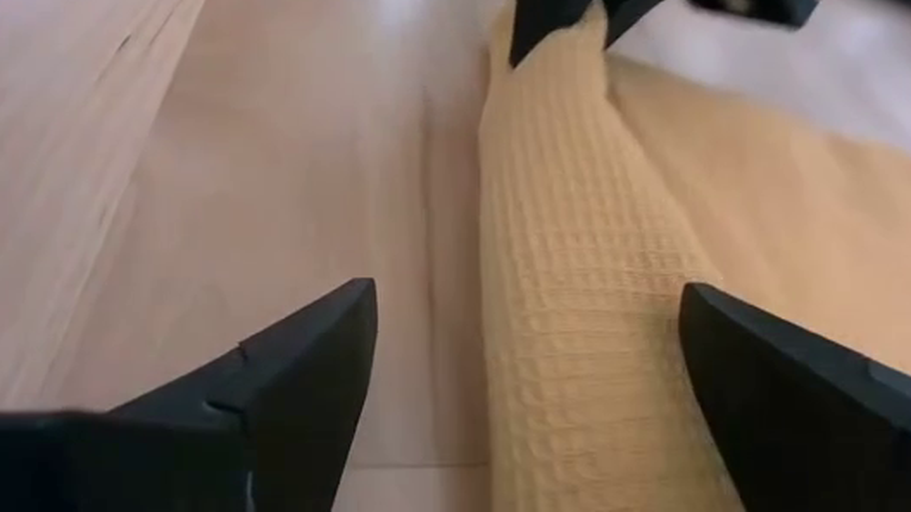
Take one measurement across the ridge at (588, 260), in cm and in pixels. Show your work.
True size ≈ 5.0 cm
Edges: (480, 266), (704, 254)
Apparent size = sqrt((704 - 480)^2 + (266 - 254)^2) = 224 px
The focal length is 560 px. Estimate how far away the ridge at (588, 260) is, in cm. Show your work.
Depth = focal length * true size / apparent size = 560 * 5.0 / 224 = 12.5 cm
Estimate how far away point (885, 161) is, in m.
0.267
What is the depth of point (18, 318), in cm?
9.4
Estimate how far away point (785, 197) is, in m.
0.214
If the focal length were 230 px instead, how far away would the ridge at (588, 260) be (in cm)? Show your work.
Depth = focal length * true size / apparent size = 230 * 5.0 / 224 = 5.1 cm
